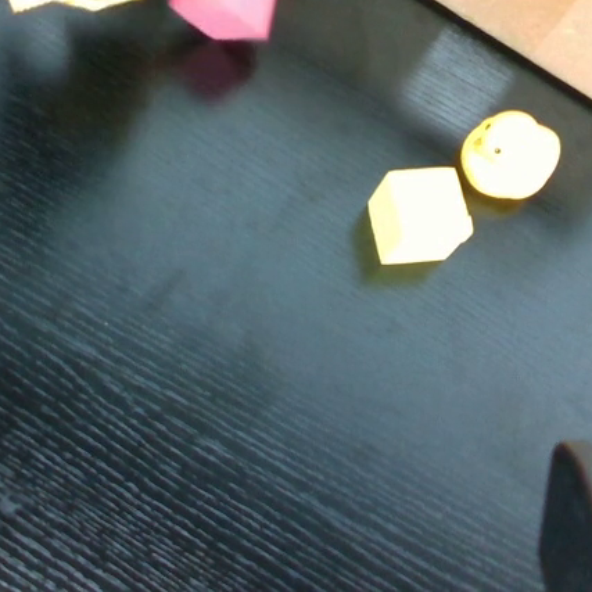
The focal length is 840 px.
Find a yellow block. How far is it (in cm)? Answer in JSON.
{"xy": [420, 218], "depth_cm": 40.5}
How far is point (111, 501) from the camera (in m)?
0.36
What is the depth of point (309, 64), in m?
0.47
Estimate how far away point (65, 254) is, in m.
0.40
